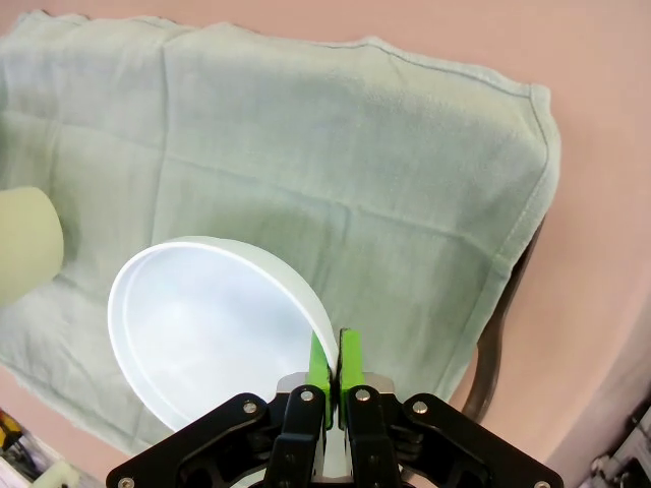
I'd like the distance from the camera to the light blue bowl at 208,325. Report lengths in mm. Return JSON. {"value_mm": 165}
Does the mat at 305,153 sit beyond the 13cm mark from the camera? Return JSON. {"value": true}
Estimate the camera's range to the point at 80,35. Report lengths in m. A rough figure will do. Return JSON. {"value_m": 0.16}
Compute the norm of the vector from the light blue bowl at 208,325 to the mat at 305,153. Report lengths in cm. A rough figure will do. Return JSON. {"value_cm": 9}
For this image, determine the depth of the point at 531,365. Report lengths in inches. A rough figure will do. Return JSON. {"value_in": 8}
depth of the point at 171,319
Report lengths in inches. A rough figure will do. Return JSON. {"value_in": 6}
